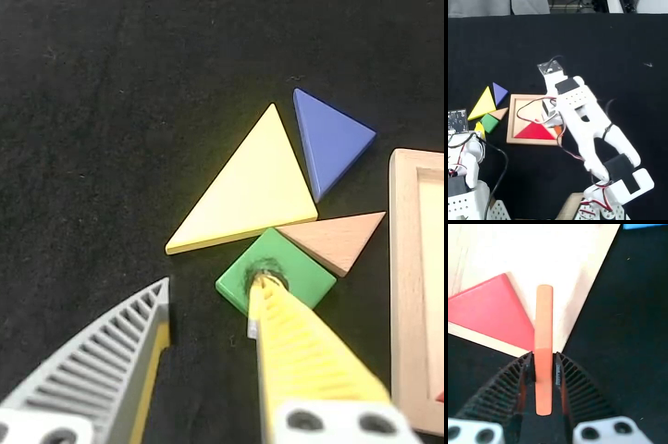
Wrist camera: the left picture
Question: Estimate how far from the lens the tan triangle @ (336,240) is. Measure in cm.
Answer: 18.1 cm

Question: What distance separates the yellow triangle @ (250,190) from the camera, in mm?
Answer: 190 mm

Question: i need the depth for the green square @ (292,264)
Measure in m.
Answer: 0.172 m

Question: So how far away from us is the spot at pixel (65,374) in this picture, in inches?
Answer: 3.4 in

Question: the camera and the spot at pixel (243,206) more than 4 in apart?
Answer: Yes

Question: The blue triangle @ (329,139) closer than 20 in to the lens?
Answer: Yes

